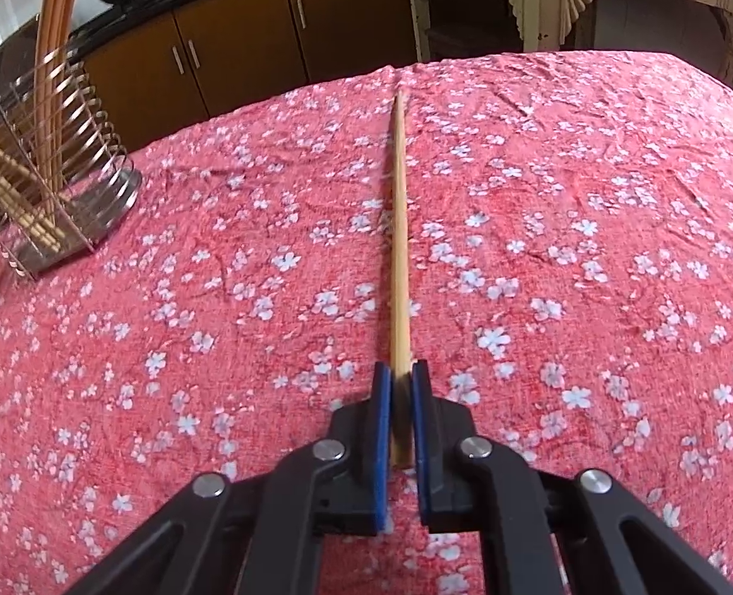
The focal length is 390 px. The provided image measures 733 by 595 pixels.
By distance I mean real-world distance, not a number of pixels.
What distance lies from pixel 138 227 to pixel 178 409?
0.138 m

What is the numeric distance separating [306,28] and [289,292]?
47.22 inches

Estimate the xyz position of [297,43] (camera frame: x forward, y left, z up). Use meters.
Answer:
(1.032, 0.237, 0.802)

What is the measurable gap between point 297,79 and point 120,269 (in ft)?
3.875

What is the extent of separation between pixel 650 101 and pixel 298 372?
1.089ft

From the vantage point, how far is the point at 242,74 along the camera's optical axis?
1064 mm

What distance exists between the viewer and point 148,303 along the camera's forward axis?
0.170m

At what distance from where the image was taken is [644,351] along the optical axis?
112 millimetres

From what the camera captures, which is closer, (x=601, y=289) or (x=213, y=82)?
(x=601, y=289)

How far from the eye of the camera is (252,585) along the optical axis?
0.046 m

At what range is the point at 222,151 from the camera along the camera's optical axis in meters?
0.250

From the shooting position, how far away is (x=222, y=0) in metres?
0.853

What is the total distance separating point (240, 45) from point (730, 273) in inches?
50.95

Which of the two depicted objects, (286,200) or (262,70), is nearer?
(286,200)

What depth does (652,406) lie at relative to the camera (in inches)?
3.92

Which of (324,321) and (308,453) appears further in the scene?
(324,321)

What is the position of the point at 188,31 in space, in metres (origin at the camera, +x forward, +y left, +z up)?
(0.892, 0.571, 0.799)

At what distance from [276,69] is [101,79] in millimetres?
609

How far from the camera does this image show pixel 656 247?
13.8cm

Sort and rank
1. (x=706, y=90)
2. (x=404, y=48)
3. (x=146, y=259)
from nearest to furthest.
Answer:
(x=146, y=259) → (x=706, y=90) → (x=404, y=48)

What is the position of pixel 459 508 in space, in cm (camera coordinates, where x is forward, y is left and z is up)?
(6.7, -1.7, -4.2)

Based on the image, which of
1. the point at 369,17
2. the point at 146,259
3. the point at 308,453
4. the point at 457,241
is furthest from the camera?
the point at 369,17

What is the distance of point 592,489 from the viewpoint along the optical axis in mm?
60
